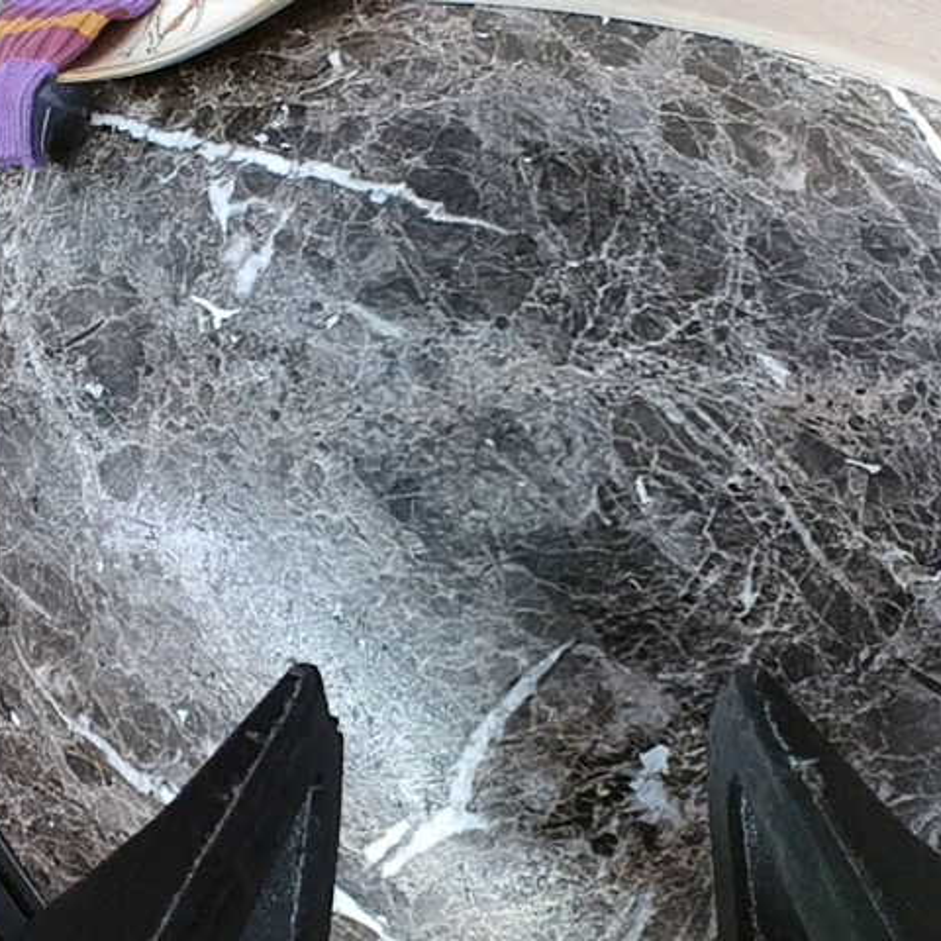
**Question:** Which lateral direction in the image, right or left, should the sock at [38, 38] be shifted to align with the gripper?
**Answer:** right

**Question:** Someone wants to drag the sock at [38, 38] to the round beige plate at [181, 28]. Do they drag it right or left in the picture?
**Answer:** right

